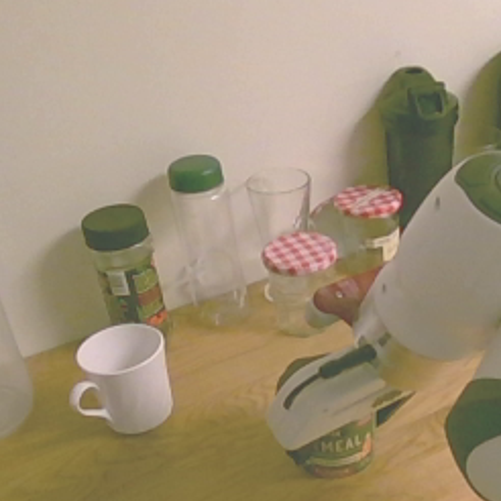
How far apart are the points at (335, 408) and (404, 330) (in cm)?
8.0
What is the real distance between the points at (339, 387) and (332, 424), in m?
0.06
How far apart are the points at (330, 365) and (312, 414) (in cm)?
4.0
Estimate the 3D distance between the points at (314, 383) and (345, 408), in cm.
5.5
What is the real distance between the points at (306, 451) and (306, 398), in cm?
13.1
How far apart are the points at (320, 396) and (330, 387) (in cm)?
0.9
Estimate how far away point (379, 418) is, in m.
0.75
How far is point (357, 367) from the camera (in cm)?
56.9
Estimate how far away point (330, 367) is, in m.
0.54
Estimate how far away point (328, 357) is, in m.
0.57
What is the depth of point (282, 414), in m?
0.59
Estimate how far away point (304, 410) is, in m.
0.56
